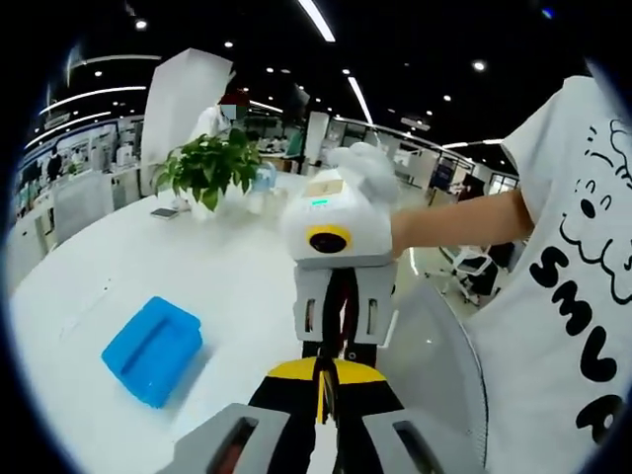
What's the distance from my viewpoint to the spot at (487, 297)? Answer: 79.3 inches.
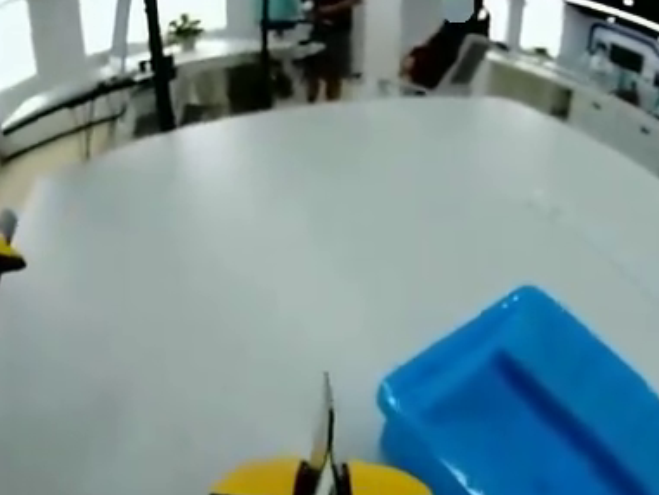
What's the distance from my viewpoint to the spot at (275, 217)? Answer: 13.6 inches.
